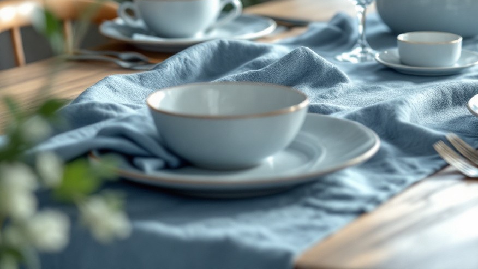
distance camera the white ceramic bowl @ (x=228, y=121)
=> approximately 112.6 centimeters
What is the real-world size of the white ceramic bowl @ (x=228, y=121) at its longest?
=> approximately 12.9 centimeters
